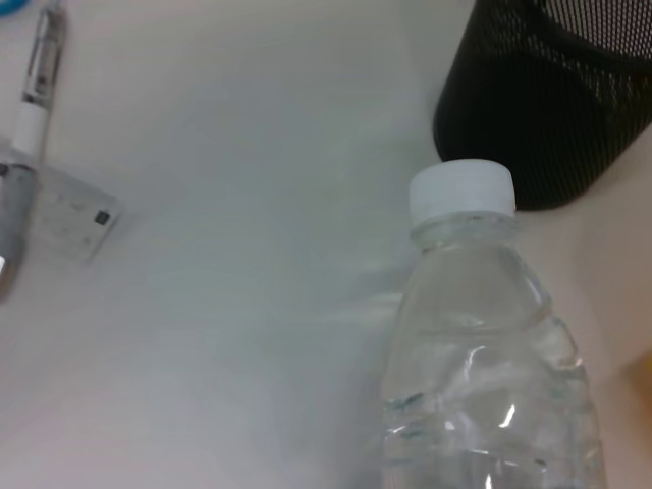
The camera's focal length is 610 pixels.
Find the distance between the ruler at <73, 214> and the camera. I need it in inches. -> 10.3
Order the pen holder at <555, 92> and pixel <12, 139> by distance to the camera: which is closest? -> pen holder at <555, 92>
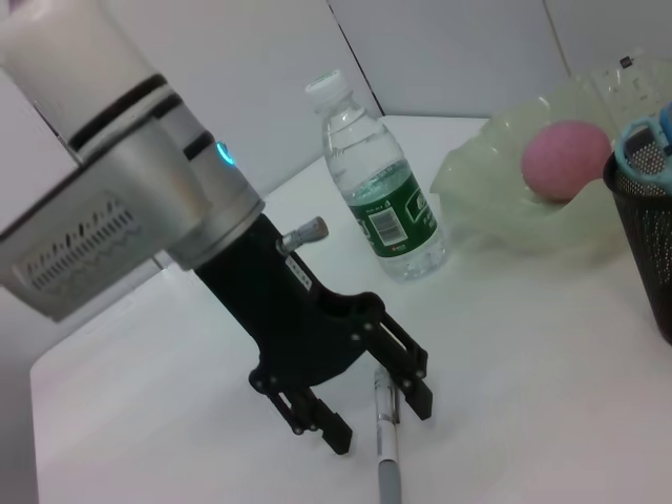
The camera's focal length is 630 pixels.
Find the distance between the peach at <566, 159> and the camera. I need it in inches. -> 19.1
Order pixel <475, 151> and pixel <355, 471> by distance to the camera: which is closest? -> pixel <355, 471>
